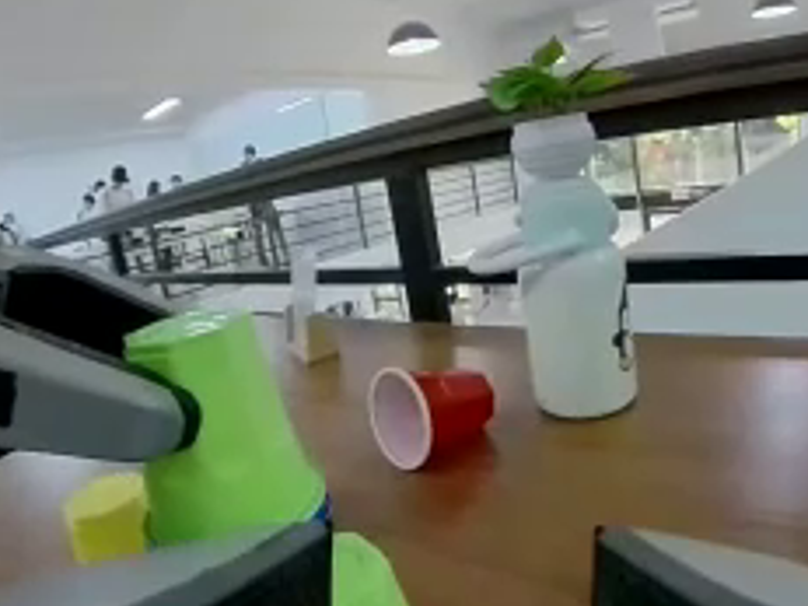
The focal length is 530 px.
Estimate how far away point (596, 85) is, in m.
0.371
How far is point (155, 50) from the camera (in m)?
4.131
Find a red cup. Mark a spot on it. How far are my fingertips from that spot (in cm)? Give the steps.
Where the fingertips would meet: pixel (420, 516), depth ≈ 10.7 cm
Red cup: pixel (421, 415), depth ≈ 37.5 cm
Forward = object depth − fingertip depth = 37.5 − 10.7 = 26.8 cm
Right of the fingertips ≈ -1.6 cm
Down from the fingertips ≈ 5.4 cm
Distance = √(forward² + right² + down²) = √(26.8² + (-1.6)² + 5.4²) = 27.4 cm
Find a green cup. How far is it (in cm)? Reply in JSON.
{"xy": [243, 478], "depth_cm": 16.4}
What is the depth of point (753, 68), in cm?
47.1
